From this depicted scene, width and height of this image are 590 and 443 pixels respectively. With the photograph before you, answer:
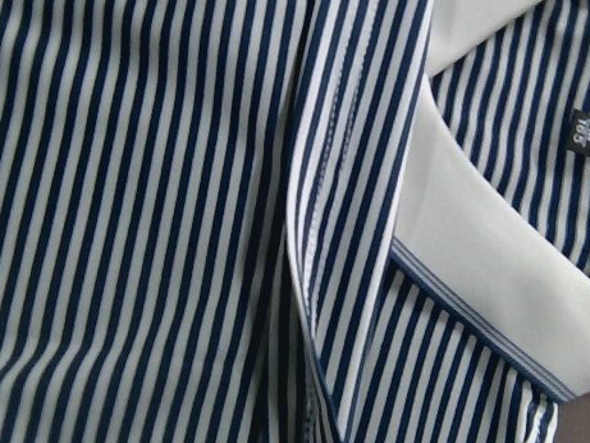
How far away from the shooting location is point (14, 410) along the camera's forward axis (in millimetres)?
168

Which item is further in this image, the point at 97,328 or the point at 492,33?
the point at 492,33

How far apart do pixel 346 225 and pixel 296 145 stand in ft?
0.097

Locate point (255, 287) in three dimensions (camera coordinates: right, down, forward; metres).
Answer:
(-0.012, 0.020, 0.183)

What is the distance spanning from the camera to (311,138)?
186mm

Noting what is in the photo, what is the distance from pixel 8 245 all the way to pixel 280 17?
0.110 meters

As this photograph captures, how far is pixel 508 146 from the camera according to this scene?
0.204 metres

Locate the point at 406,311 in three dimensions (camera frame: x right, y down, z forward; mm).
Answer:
(36, 29, 189)

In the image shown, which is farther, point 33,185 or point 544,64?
point 544,64

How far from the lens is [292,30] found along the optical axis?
0.193 m

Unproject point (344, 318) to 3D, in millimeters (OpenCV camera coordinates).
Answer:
(15, 30, 181)

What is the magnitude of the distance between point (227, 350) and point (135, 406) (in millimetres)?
31

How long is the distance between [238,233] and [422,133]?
0.069 metres

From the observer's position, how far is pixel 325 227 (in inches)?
7.30

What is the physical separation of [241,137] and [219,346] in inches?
2.57

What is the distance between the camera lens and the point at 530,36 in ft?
0.697

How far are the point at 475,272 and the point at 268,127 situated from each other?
81 mm

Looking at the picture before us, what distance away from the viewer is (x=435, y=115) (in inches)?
7.80

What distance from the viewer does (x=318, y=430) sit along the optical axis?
0.164 meters

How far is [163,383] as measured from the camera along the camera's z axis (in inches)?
6.88
